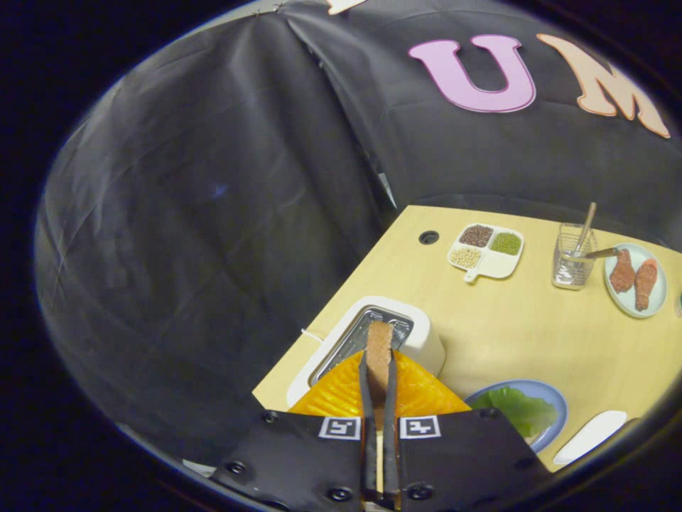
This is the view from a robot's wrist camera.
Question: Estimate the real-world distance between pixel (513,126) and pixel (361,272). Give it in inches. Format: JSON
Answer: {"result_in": 23.7}

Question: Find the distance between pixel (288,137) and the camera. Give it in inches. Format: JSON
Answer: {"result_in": 23.3}

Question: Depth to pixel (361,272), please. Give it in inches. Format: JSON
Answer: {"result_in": 23.9}

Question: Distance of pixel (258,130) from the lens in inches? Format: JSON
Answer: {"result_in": 21.1}

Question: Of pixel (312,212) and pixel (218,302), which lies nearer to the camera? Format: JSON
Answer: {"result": "pixel (218,302)"}

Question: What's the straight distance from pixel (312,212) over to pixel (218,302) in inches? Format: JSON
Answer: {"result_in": 15.6}

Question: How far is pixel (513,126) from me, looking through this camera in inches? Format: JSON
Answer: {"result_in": 14.4}

